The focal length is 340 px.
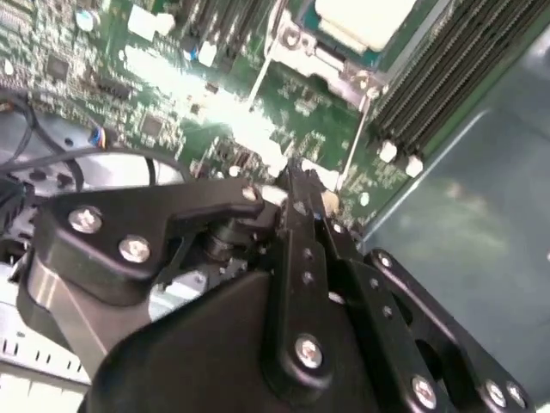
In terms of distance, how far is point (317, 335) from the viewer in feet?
0.22

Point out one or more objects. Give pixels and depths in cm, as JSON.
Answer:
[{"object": "thin locking lever", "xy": [356, 138], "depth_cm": 21.3}, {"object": "cpu", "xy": [365, 19], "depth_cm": 16.8}]

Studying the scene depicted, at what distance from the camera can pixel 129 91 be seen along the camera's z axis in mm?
197

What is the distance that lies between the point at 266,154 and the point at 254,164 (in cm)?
1.1

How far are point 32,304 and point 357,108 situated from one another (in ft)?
0.59

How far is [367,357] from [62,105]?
0.22m

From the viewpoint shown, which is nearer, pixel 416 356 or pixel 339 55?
pixel 416 356

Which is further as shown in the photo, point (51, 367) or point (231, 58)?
point (51, 367)

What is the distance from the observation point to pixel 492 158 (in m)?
0.18

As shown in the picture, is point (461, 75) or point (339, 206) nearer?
point (461, 75)

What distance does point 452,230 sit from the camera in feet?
0.75

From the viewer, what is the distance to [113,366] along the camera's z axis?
51mm

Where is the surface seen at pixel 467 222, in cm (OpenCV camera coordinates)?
(12.7, 1.1, 22.1)

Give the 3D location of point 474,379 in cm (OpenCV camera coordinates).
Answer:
(4.9, 4.2, 8.2)

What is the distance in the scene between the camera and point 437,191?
20.7 centimetres

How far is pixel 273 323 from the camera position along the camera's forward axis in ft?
0.22

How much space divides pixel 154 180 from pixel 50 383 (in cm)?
14.8

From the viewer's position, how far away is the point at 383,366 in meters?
0.07
